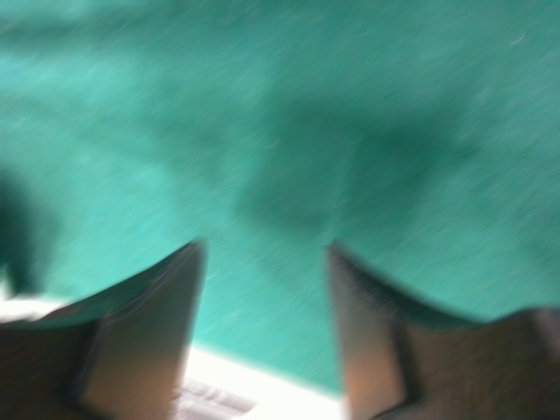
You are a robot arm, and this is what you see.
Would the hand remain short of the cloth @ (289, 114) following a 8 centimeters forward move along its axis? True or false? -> false
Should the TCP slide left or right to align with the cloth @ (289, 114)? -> right
